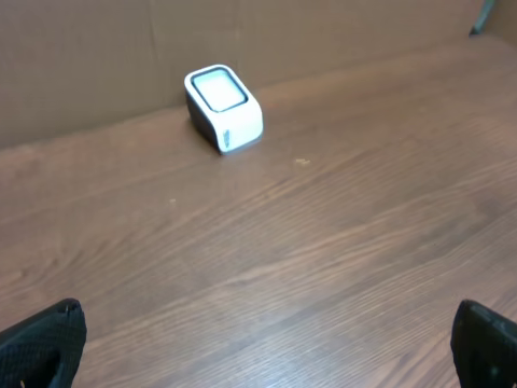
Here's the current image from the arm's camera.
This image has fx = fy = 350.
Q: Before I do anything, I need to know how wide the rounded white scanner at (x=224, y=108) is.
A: Around 110 millimetres across.
